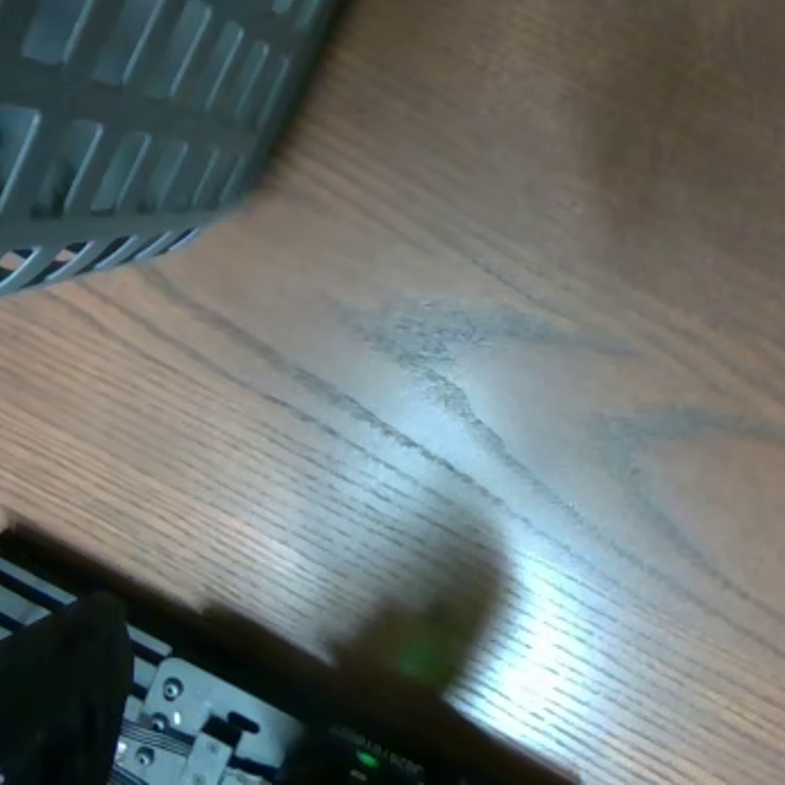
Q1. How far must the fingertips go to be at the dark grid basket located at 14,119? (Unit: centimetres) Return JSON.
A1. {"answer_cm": 14.4}

